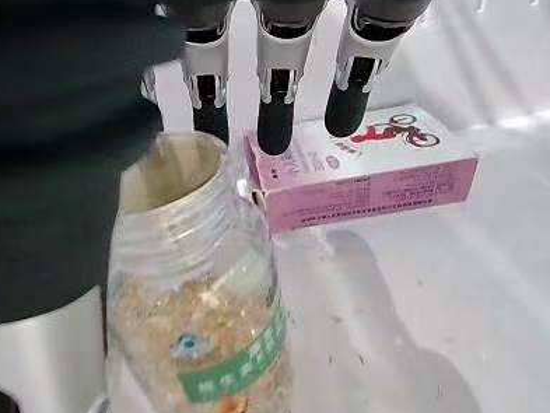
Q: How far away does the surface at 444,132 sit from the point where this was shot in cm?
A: 24.3
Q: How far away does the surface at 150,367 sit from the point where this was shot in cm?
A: 11.6
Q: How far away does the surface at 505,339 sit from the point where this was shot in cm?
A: 16.6
